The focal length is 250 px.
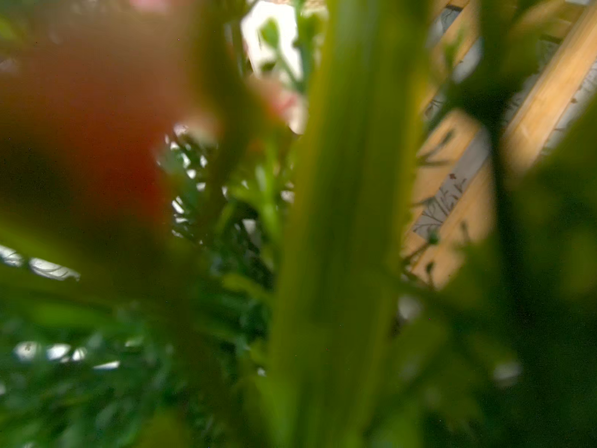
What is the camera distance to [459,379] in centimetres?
8.3

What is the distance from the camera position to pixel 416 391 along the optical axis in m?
0.085

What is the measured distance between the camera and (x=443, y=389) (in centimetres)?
8.4

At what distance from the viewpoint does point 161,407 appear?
0.085 metres

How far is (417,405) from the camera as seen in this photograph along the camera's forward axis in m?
0.084

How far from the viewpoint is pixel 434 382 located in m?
0.087

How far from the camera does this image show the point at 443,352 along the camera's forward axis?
0.288ft

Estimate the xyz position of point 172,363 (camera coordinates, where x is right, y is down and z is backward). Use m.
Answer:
(-0.040, 0.042, -0.081)

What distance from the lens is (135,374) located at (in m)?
0.088

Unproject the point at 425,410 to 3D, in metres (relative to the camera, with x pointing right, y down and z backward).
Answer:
(0.042, 0.058, -0.084)

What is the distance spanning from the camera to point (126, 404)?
69 mm
